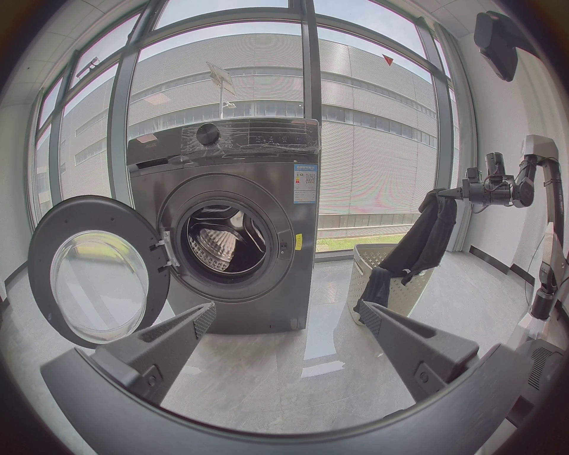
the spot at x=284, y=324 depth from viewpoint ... 606 millimetres
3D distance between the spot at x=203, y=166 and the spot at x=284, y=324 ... 674 millimetres
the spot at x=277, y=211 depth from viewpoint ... 440 millimetres
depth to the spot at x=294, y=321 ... 606 millimetres
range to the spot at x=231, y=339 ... 593 millimetres
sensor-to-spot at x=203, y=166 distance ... 367 millimetres
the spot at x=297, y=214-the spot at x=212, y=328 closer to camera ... the spot at x=297, y=214
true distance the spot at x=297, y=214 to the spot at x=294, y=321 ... 474 millimetres
